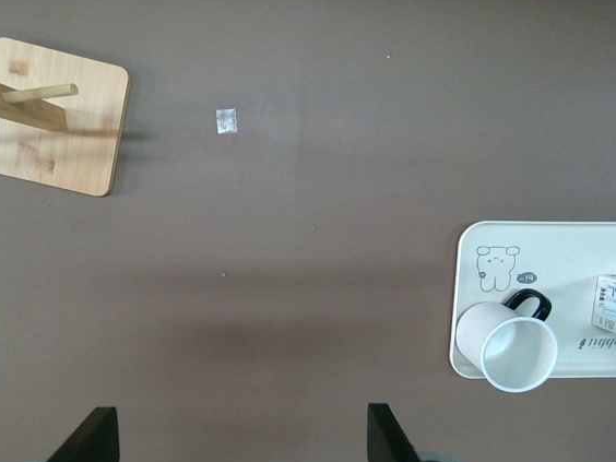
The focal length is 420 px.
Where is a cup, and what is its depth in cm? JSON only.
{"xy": [512, 345], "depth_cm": 57.1}
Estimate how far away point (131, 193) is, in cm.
54.2
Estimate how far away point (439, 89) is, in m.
0.535
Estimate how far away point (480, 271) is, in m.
0.571
